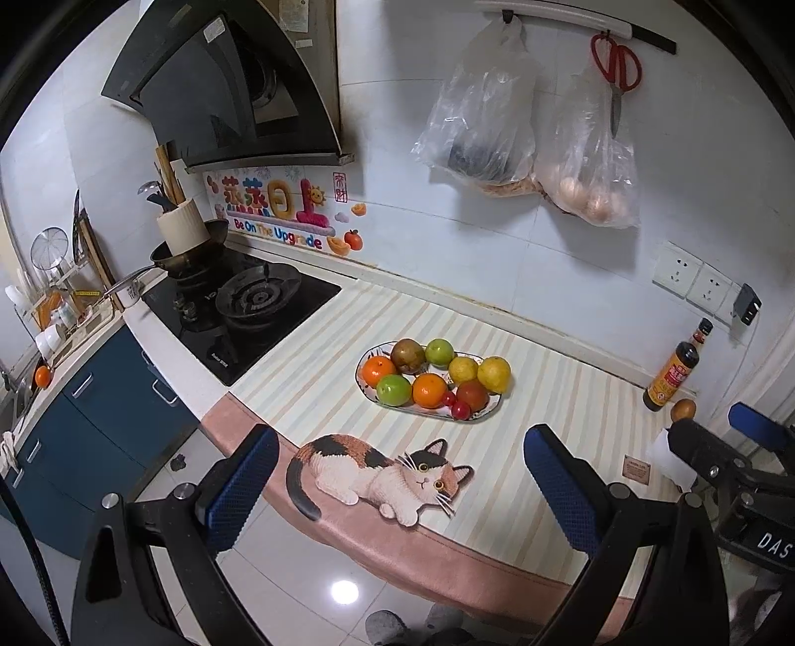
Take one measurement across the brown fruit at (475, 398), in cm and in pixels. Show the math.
Real size ≈ 5.9 cm
Opposite edges: (461, 383), (484, 407)
Apparent size = √((484 − 461)² + (407 − 383)²) = 33 px
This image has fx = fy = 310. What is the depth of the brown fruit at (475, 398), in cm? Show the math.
Distance = focal length × real size ÷ apparent size = 310 × 5.9 ÷ 33 = 55.4 cm
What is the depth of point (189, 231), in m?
0.777
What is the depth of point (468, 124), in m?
0.357
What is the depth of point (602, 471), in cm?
42.9
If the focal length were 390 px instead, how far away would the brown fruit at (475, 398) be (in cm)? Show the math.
Distance = focal length × real size ÷ apparent size = 390 × 5.9 ÷ 33 = 69.7 cm
